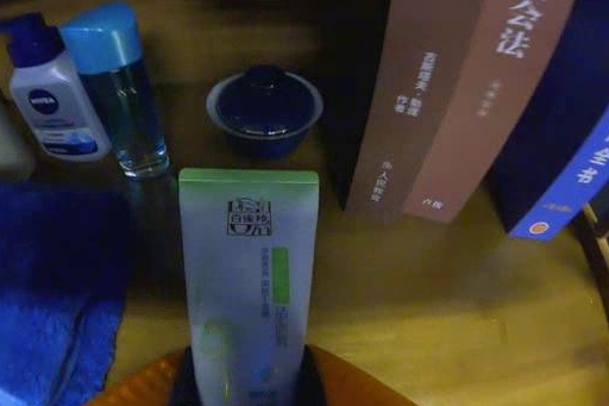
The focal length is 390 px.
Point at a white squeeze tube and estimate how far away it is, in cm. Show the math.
Pixel: (248, 289)
Opposite edges: (190, 331), (306, 334)
Apparent size = sqrt((306 - 190)^2 + (334 - 331)^2) = 116 px
Physical size ≈ 3.6 cm
Distance from the camera = focal length * physical size / apparent size = 390 * 3.6 / 116 = 12.1 cm
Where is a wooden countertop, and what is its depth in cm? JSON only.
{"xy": [456, 313], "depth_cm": 20.5}
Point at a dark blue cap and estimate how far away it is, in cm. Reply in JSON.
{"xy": [32, 42], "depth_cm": 20.8}
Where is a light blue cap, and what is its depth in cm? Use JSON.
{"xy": [106, 38], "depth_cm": 18.5}
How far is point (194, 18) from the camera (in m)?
0.30
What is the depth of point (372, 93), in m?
0.17
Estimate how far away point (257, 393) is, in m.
0.12
